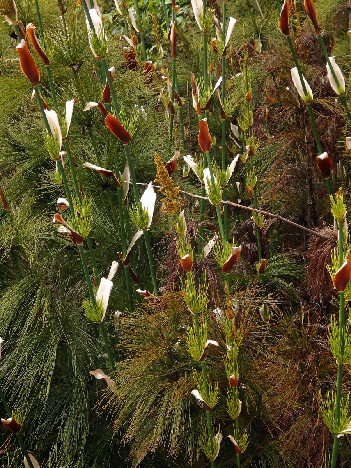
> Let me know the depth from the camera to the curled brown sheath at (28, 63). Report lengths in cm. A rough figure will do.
106 centimetres
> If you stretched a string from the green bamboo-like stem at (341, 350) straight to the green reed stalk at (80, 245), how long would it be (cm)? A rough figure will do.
45 centimetres
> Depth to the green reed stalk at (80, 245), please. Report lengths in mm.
1128 millimetres
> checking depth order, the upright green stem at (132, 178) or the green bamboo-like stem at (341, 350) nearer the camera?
The green bamboo-like stem
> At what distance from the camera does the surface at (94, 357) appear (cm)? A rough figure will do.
138 centimetres
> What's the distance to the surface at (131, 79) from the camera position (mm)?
1514 millimetres
